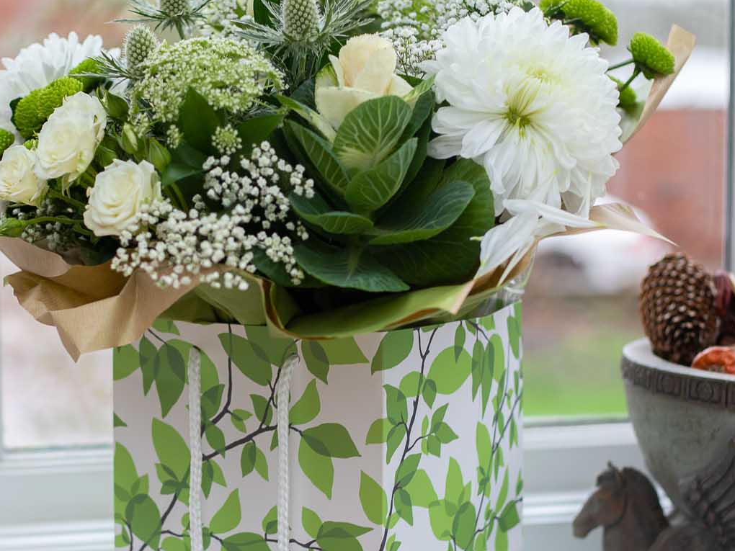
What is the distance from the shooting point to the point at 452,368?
0.81 m

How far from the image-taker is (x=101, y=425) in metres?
1.11

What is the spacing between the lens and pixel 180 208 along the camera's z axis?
0.73 metres

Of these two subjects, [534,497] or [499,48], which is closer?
[499,48]

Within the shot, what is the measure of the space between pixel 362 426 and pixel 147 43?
0.28 metres

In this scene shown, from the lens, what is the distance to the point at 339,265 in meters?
0.72

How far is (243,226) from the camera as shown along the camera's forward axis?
2.42 ft

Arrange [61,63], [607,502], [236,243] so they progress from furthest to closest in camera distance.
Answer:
[607,502], [61,63], [236,243]

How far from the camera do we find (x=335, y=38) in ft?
2.58

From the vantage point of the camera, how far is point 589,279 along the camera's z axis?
1222 mm

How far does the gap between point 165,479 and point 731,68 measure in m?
0.71

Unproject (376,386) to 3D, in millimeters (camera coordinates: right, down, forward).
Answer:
(5, 69, 758)

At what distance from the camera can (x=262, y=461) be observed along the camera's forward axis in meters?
0.79

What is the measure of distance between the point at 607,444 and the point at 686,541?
22 cm

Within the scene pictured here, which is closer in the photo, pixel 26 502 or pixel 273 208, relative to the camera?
pixel 273 208

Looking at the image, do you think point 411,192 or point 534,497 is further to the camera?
point 534,497

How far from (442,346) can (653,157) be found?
0.51 metres

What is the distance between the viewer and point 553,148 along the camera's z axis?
747mm

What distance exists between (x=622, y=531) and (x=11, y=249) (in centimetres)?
55

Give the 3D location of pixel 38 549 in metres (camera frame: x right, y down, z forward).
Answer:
(-0.29, 0.24, 1.03)

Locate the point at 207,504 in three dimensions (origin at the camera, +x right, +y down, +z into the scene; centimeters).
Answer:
(-11, 16, 81)

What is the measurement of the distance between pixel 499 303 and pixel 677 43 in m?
0.25

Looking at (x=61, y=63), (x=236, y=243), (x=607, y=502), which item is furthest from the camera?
(x=607, y=502)
